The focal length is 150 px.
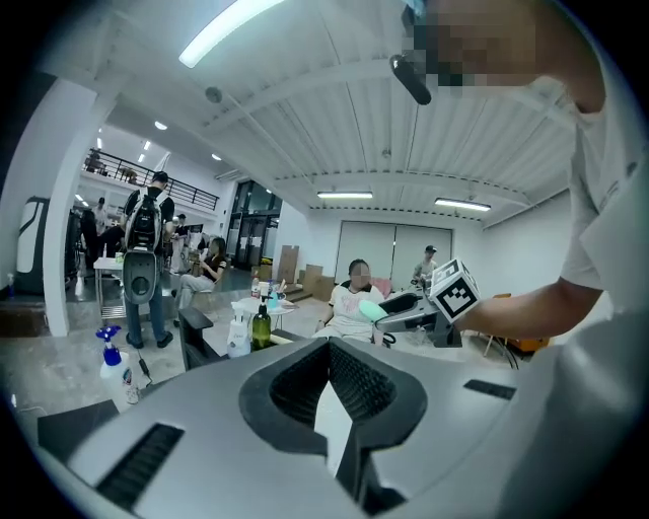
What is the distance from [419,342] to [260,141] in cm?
423.5

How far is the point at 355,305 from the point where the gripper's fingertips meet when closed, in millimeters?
1168

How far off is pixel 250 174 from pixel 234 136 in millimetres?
853

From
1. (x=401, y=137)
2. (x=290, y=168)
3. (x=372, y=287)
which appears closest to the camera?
(x=372, y=287)

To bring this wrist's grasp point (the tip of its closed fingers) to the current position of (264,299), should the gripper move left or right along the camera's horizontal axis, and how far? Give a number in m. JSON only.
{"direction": "left", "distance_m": 0.210}

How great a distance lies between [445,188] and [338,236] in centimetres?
307.7

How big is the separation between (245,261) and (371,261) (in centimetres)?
434.5

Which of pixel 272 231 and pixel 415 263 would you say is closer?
pixel 415 263

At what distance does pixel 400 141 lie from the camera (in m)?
1.680

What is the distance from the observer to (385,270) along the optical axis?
430.8 centimetres

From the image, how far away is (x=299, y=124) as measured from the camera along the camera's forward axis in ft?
5.403

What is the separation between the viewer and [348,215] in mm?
4550

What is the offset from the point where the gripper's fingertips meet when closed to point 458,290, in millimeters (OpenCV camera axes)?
(200, -7, 87)

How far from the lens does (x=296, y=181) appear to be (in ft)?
10.306

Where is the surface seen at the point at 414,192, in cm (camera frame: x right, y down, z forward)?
(192.3, -153.0, 295.3)

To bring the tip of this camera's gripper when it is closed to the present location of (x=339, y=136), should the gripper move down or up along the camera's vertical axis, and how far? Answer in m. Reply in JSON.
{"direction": "up", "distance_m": 1.827}

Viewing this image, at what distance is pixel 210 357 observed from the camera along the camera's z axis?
0.207 metres

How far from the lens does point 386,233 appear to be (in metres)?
4.300

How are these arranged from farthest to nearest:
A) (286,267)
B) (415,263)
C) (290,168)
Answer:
(286,267) → (415,263) → (290,168)

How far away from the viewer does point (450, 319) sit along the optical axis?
211mm

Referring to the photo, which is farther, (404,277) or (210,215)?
(210,215)

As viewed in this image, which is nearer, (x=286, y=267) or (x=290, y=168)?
(x=290, y=168)

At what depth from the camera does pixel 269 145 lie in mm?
2112

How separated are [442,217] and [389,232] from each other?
164.4 centimetres

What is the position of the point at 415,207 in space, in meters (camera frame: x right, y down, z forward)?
(2.365, -1.451, 3.662)

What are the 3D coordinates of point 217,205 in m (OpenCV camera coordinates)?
(-4.459, -2.287, 5.275)

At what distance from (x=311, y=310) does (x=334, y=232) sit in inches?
96.42
